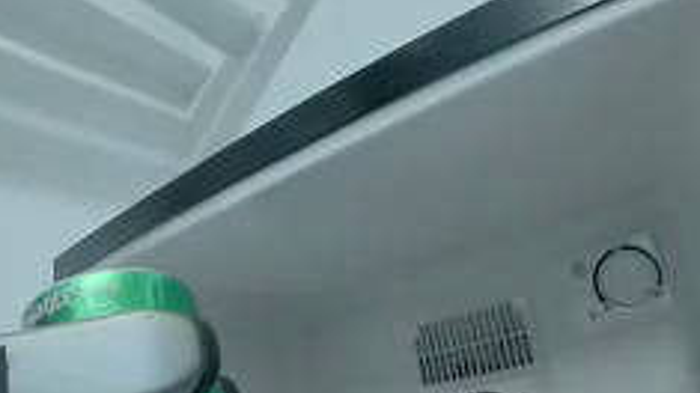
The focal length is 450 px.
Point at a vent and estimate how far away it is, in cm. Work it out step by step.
Position in the image: (475, 346)
Endpoints: (419, 358), (529, 331)
Span in the image = sqrt((529 - 419)^2 + (358 - 331)^2) = 113 px
True span ≈ 8.7 cm
Depth = focal length * true span / span in the image = 450 * 8.7 / 113 = 34.6 cm
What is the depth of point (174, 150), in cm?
115.7
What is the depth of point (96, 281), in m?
0.12
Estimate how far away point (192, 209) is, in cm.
20.4
